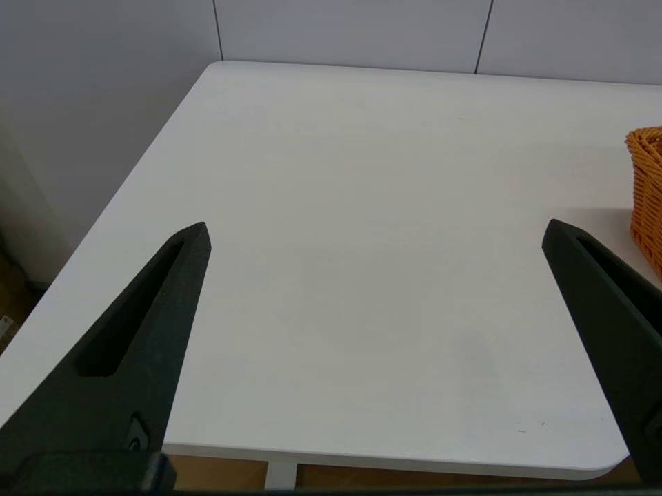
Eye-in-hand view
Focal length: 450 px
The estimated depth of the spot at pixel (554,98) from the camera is 65.0 cm.
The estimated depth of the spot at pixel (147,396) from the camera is 8.0 cm.
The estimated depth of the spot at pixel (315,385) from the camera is 30.1 cm.
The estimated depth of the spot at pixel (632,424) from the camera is 8.2 cm.
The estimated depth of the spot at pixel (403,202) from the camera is 45.1 cm.
